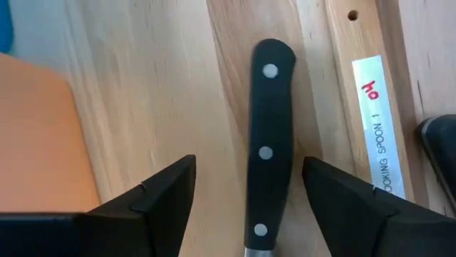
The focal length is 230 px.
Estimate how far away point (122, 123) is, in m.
0.134
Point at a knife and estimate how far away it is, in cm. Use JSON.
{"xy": [273, 58], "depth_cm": 9.7}
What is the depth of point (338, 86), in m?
0.114
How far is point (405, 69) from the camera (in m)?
0.108
